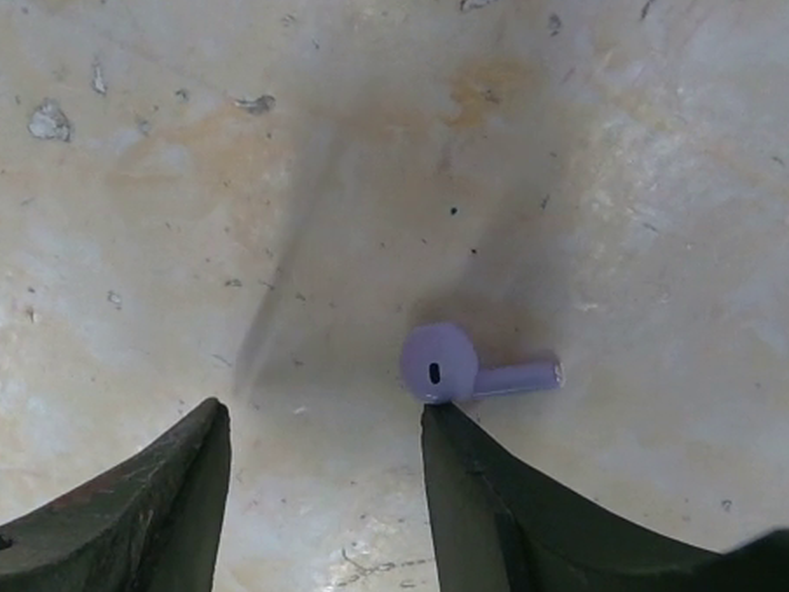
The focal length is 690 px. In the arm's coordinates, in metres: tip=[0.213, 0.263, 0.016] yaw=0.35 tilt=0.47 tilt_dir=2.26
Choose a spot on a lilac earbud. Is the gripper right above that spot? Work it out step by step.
Lilac earbud: at (442, 372)
Where the gripper would land: (334, 398)
Error right in the image ≈ 0.023 m
Error up in the image ≈ 0.011 m
Image right, in the arm's axes = (cos(yaw), sin(yaw)) = (cos(0.35), sin(0.35)) = (0.939, 0.343)
Image up, in the arm's axes = (-sin(yaw), cos(yaw)) = (-0.343, 0.939)
Move = error right × image right + error up × image up = 0.023 × (0.939, 0.343) + 0.011 × (-0.343, 0.939) = (0.018, 0.018) m
Goal = tip + move = (0.213, 0.263) + (0.018, 0.018) = (0.231, 0.281) m
Length of the move = √(0.018² + 0.018²) = 0.025 m
Lined up (within 0.02 m)? 0.025 ≥ 0.02, so no
